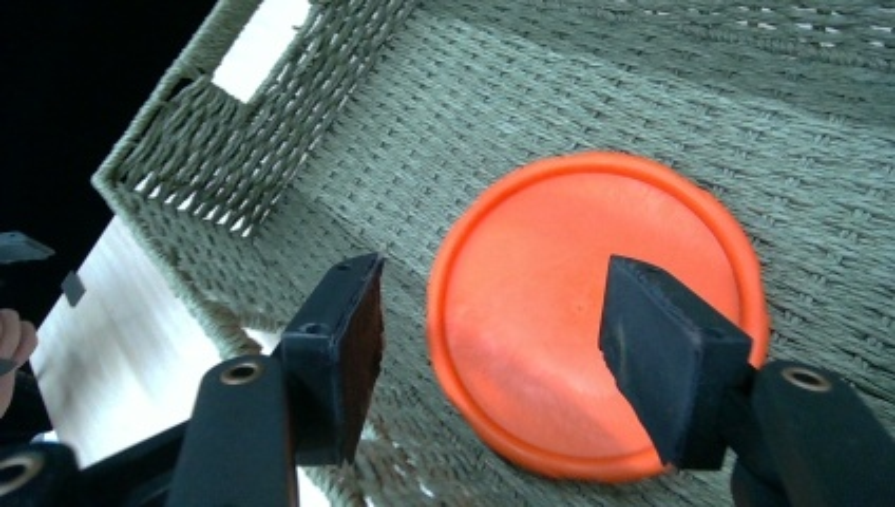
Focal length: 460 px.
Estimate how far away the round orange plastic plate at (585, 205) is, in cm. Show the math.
True span ≈ 14.7 cm
Opposite edges: (477, 434), (702, 190)
Apparent span = sqrt((702 - 477)^2 + (434 - 190)^2) = 332 px
Depth = focal length * true span / apparent span = 460 * 14.7 / 332 = 20.4 cm
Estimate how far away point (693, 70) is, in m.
0.238
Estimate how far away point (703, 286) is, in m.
0.194
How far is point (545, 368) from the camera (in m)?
0.210
